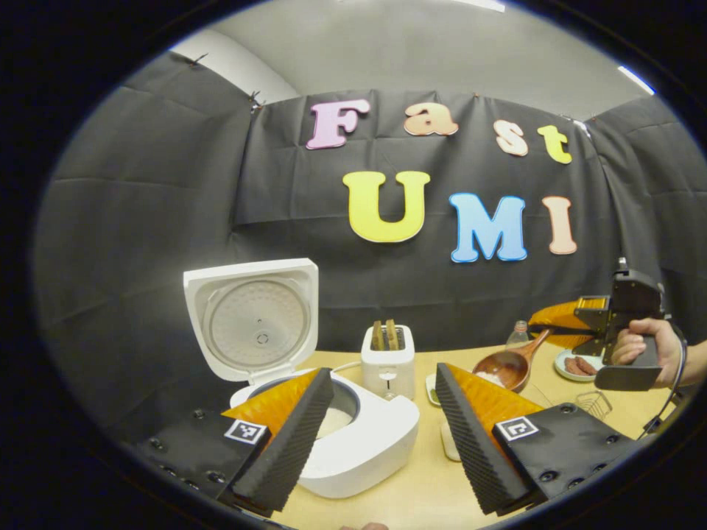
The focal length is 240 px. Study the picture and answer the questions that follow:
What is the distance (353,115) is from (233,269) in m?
1.04

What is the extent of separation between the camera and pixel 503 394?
0.278ft

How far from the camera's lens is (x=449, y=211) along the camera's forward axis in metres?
0.89

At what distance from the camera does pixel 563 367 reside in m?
0.46

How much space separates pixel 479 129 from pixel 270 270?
114.5 cm

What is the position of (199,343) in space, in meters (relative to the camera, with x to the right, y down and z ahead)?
(-0.277, 0.153, 0.330)

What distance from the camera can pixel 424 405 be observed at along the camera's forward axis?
20.43 inches

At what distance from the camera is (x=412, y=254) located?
923 mm

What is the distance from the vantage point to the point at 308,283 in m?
0.47

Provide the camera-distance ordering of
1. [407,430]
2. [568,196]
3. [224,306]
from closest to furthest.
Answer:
[407,430]
[224,306]
[568,196]

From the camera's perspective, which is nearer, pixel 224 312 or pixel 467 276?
pixel 224 312

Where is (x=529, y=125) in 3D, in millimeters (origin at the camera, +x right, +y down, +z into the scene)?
(909, -872, 765)

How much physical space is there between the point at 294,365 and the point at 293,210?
2.434ft

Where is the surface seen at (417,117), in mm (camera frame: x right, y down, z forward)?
(286, -818, 895)

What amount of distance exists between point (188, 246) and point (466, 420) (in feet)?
3.41

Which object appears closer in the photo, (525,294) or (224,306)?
(224,306)

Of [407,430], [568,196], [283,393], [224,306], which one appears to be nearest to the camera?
[283,393]

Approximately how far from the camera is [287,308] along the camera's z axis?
0.46m

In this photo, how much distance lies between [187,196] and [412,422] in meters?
1.10

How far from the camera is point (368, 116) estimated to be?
93.9cm

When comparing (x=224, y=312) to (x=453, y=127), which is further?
(x=453, y=127)

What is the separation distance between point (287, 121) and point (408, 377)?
1380mm

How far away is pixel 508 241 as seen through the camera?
0.85 meters
